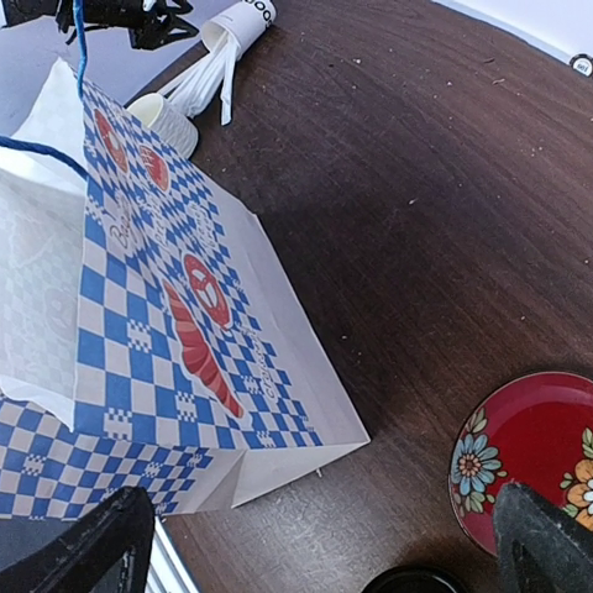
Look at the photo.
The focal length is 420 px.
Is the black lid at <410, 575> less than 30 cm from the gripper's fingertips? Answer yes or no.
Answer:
yes
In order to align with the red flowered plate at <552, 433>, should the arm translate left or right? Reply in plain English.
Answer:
Right!
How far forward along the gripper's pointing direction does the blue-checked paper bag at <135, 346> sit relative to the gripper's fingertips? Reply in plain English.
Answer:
Something like 5.8 cm.
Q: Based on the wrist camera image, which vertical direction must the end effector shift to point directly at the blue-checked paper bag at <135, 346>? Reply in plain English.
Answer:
Up, toward the blue-checked paper bag at <135, 346>.
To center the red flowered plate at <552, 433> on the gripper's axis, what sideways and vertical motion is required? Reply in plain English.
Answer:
Shift 18.6 cm right and 12.8 cm down.
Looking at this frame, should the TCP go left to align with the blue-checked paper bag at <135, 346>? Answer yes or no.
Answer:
yes
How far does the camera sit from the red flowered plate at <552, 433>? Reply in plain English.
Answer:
28.4 cm from the camera.
